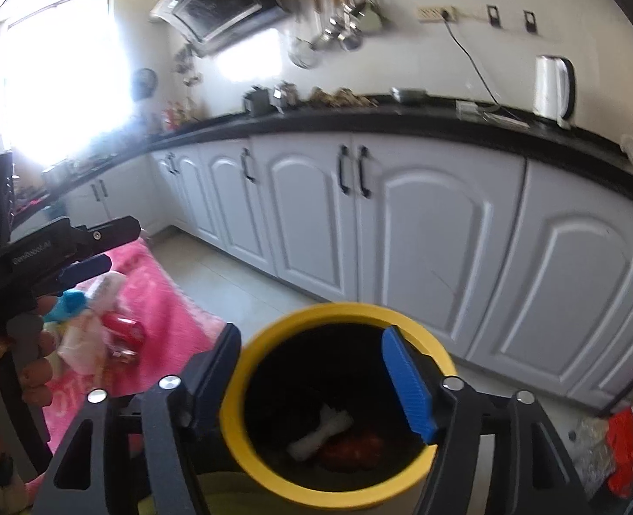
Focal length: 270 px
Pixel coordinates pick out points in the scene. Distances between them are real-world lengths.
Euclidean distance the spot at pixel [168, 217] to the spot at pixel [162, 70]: 143.9cm
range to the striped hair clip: not in this picture
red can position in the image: [124, 327]
